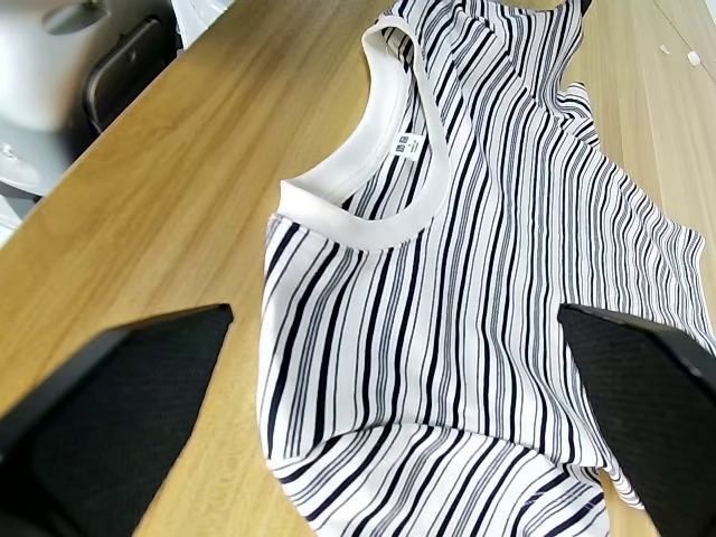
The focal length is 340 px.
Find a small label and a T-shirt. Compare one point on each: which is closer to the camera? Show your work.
Small label: at (408, 144), depth ~ 24.0 cm
T-shirt: at (421, 399), depth ~ 18.5 cm
Depths: 18.5 < 24.0
Closer to the camera: T-shirt
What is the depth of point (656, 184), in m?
0.418
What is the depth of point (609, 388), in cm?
7.6
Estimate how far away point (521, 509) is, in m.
0.183
